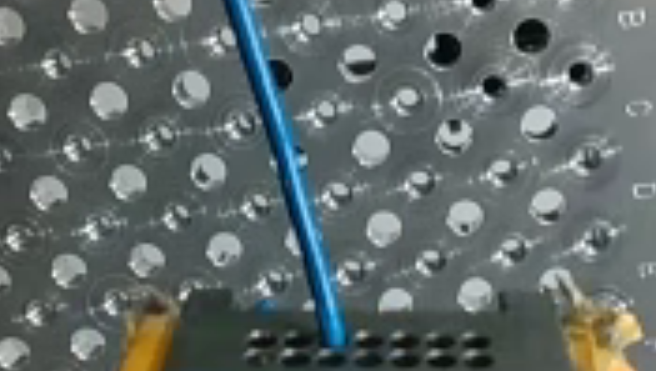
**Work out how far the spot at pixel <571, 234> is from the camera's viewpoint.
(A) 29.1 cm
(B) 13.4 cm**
(A) 29.1 cm

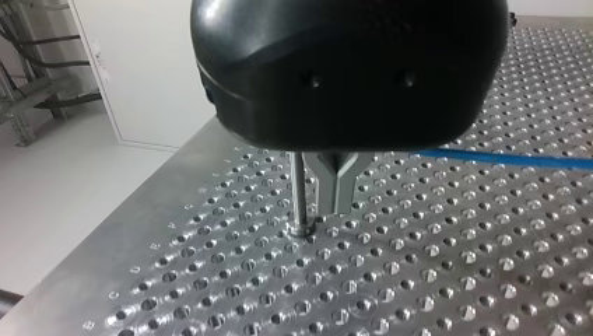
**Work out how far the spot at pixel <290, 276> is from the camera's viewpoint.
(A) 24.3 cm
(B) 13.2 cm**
(A) 24.3 cm

